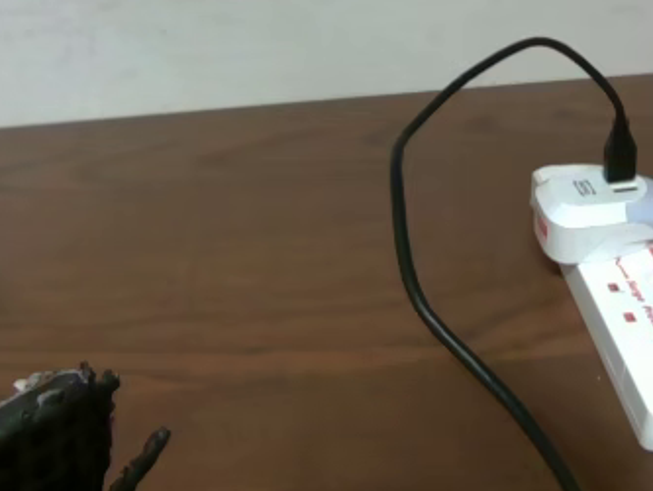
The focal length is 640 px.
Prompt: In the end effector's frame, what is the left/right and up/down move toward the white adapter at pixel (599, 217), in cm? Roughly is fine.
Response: 10 centimetres right; 8 centimetres down

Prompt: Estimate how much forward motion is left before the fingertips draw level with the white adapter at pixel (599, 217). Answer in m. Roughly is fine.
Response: around 0.23 metres

